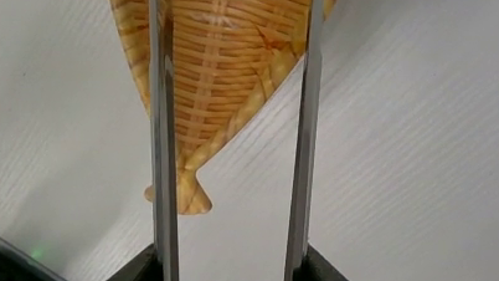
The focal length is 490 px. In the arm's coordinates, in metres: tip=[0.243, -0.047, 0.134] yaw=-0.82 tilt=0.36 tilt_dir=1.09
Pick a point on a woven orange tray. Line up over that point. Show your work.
Woven orange tray: at (229, 6)
Going straight down, the gripper lands at: (259, 104)
Offset right in the picture ≈ -0.014 m
Offset up in the picture ≈ 0.050 m
Picture right, in the arm's axes = (cos(yaw), sin(yaw)) = (cos(-0.82), sin(-0.82)) = (0.682, -0.731)
Picture up, in the arm's axes = (-sin(yaw), cos(yaw)) = (0.731, 0.682)
Move = offset right × picture right + offset up × picture up = -0.014 × (0.682, -0.731) + 0.050 × (0.731, 0.682) = (0.027, 0.044) m
Target = tip + move = (0.243, -0.047) + (0.027, 0.044) = (0.270, -0.003) m
Length of the move = √(0.027² + 0.044²) = 0.052 m
Lined up already (within 0.02 m)? 0.052 ≥ 0.02, so no
